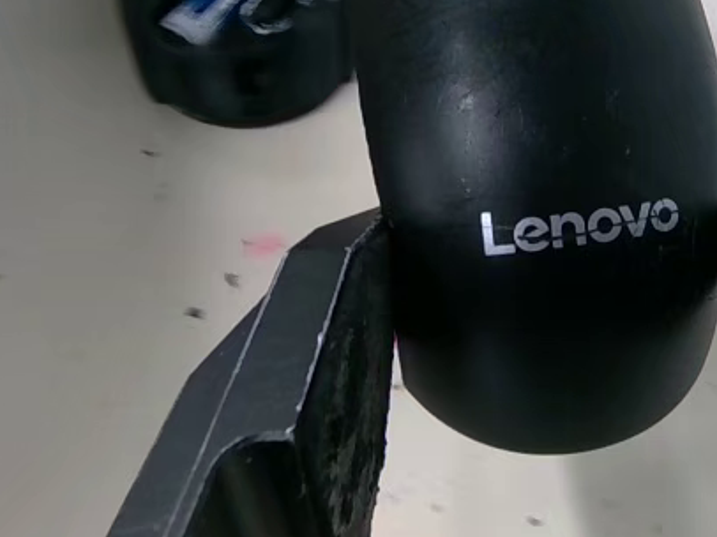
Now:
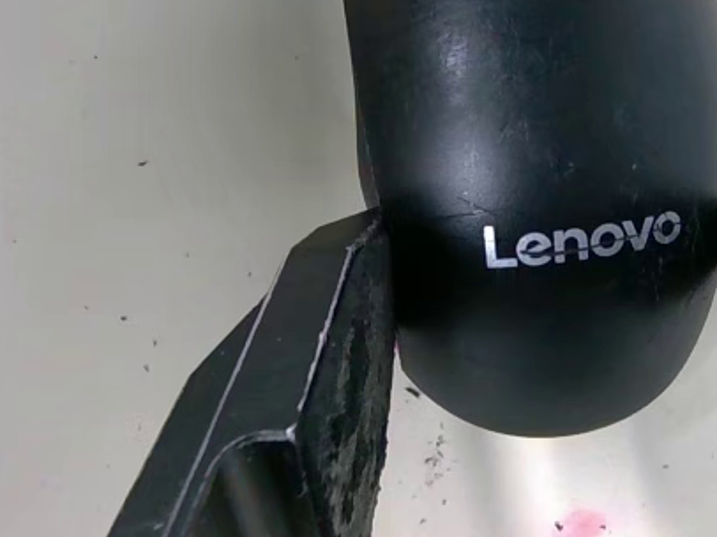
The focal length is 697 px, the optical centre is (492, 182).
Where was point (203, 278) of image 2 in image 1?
[16, 86]
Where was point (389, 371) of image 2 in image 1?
on the gripper
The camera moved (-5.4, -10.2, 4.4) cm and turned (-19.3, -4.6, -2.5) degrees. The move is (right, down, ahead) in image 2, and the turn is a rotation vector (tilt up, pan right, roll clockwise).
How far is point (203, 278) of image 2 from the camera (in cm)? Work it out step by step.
Match in image 1: (16, 86)
Lens distortion: small
Corrected for the turn = (16, 86) rotated by (19.3, 4.6, 2.5) degrees = (56, -185)
Disparity in y = -185 - 278 = -463 px
Pixels from centre = -185 - 182 = -367 px
Depth = (focal length × move down - pixels from centre × move ahead) / disparity = (697 × (-10.2) - (-367) × 4.4) / (-463) = (-7109.4 - (-1614.8)) / (-463) = -5494.6 / (-463) = 11.9 cm
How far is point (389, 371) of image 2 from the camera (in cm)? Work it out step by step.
Match in image 1: it moves with the camera, so can't triangulate
Depth by eye ≈ 8.6 cm
